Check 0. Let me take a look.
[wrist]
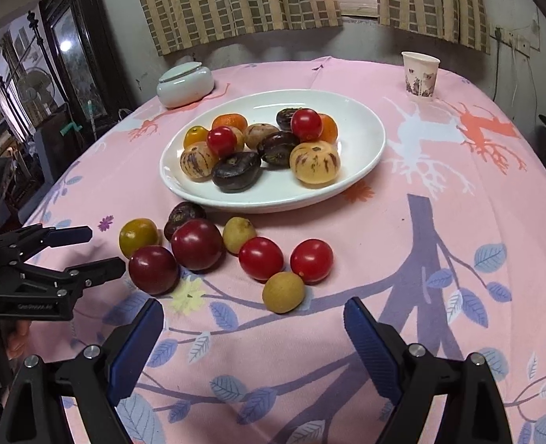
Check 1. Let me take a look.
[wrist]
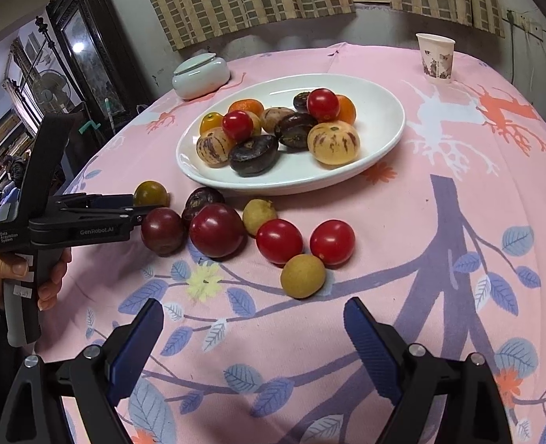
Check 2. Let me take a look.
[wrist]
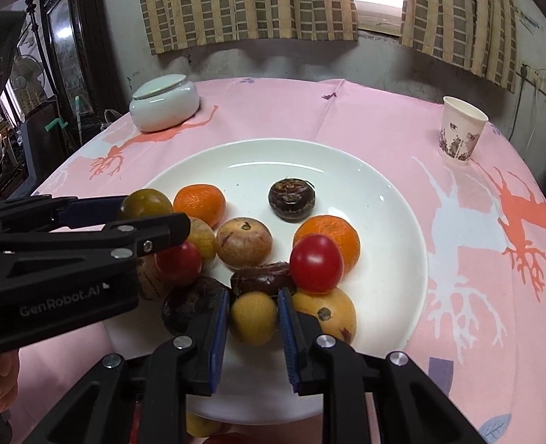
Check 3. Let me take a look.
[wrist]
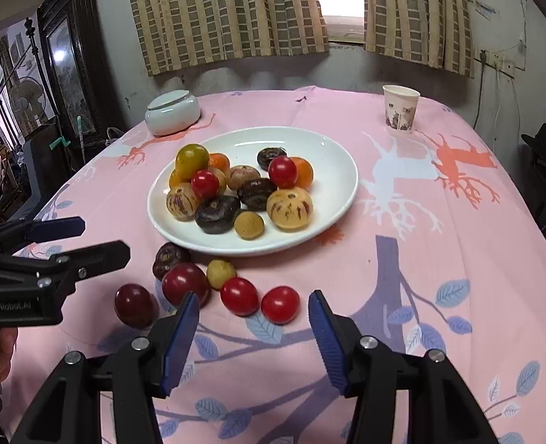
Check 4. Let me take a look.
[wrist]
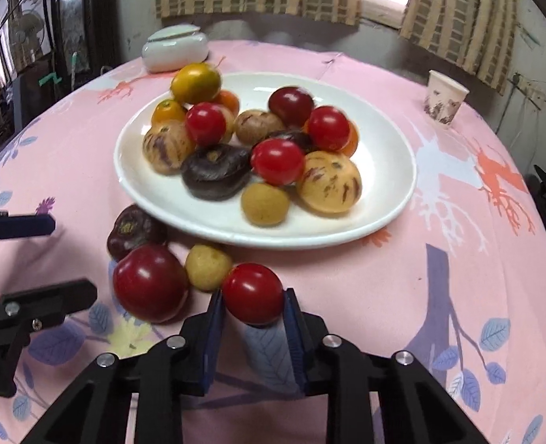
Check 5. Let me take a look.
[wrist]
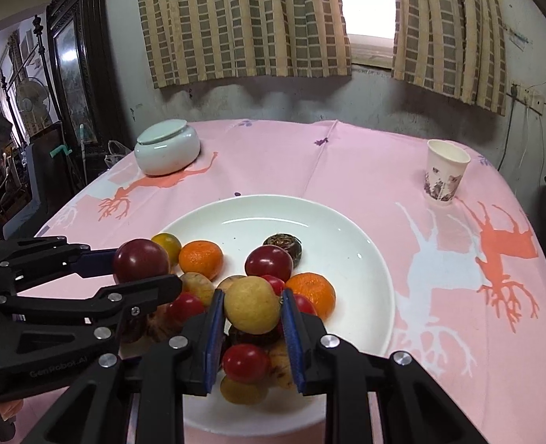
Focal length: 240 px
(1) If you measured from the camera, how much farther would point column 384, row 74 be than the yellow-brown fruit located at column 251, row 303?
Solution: around 62.8 centimeters
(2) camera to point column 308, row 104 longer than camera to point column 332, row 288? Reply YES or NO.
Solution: YES
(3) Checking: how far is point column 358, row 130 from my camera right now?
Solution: around 50.6 centimeters
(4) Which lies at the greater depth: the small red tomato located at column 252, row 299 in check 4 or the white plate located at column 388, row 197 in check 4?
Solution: the white plate
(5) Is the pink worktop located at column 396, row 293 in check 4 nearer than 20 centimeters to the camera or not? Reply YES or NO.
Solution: YES
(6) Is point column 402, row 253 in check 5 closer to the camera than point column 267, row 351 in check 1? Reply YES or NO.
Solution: NO
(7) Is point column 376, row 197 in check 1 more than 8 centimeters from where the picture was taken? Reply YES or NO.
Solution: YES
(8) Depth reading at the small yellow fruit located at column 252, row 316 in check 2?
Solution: around 10.7 centimeters
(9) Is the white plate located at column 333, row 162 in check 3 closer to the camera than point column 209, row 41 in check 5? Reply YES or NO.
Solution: YES
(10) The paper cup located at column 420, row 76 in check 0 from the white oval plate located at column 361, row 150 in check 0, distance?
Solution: around 24.7 centimeters
